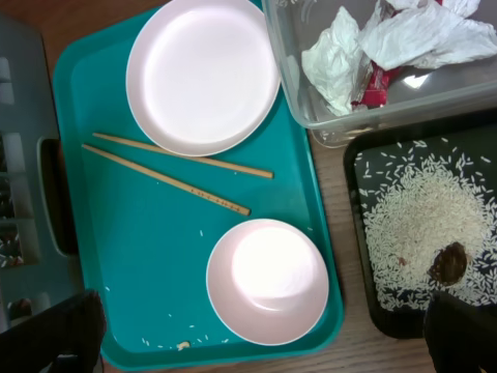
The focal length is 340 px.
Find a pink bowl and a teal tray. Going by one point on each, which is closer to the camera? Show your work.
Pink bowl: at (267, 275), depth ≈ 35.5 cm
Teal tray: at (149, 228), depth ≈ 40.3 cm
Depths: 35.5 < 40.3
Closer: pink bowl
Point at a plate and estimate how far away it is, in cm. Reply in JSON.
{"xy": [202, 76], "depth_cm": 38.5}
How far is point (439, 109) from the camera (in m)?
0.253
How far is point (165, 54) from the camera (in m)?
0.393
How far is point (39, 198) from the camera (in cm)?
39.7
